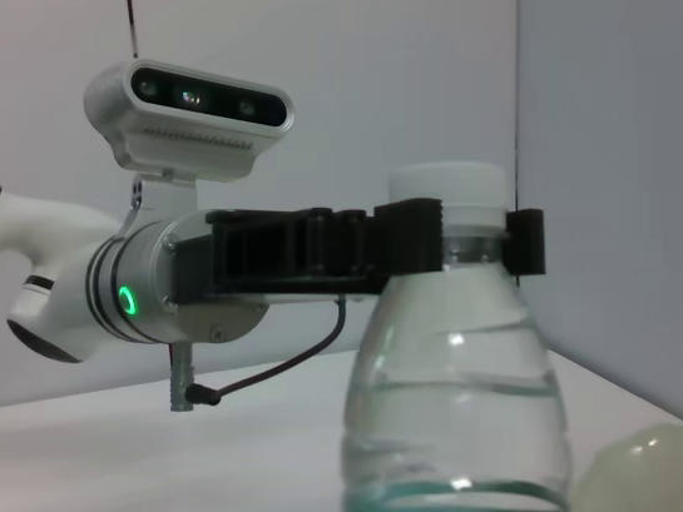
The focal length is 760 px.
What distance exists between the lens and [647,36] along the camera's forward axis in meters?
0.637

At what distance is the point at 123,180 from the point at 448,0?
38.5 cm

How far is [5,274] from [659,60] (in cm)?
61.5

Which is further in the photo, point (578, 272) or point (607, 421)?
point (578, 272)

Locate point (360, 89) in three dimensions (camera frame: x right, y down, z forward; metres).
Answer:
(0.020, -0.175, 0.796)

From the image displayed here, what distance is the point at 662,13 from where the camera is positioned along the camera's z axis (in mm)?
617

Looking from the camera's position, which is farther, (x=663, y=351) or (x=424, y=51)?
(x=424, y=51)

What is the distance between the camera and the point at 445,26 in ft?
2.658

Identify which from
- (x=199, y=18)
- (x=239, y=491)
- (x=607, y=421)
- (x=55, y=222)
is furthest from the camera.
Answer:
(x=199, y=18)

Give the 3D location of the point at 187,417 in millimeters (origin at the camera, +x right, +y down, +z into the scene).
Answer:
(-142, 149, 697)

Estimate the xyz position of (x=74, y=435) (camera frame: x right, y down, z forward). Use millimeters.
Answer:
(-237, 159, 676)

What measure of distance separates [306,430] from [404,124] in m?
0.349

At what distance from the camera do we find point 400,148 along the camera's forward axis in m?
0.823

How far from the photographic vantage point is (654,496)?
46.8 centimetres

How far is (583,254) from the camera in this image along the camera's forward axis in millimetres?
764

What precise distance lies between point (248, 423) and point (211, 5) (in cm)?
39.9

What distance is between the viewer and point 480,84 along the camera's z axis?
836mm

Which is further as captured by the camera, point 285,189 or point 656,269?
point 285,189

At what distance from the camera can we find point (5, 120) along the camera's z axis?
0.697 metres

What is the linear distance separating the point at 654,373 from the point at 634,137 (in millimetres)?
208

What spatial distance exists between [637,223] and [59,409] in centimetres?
56.4

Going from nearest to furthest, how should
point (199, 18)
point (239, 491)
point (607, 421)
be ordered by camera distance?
1. point (239, 491)
2. point (607, 421)
3. point (199, 18)

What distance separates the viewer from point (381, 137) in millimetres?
814
